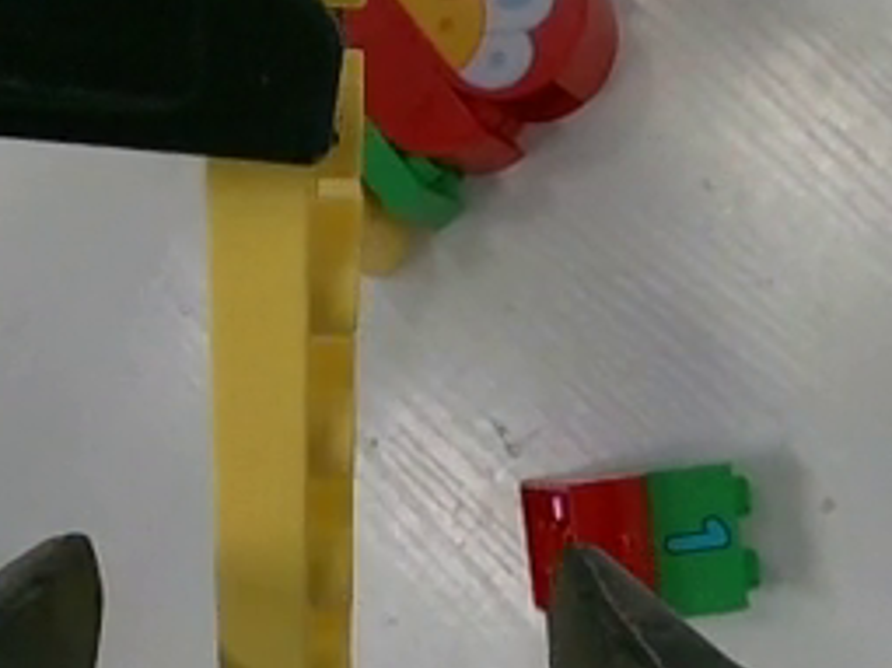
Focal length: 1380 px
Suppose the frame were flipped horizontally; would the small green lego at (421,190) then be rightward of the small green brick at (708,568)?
Yes.

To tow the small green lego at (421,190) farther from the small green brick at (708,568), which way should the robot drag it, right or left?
Left.

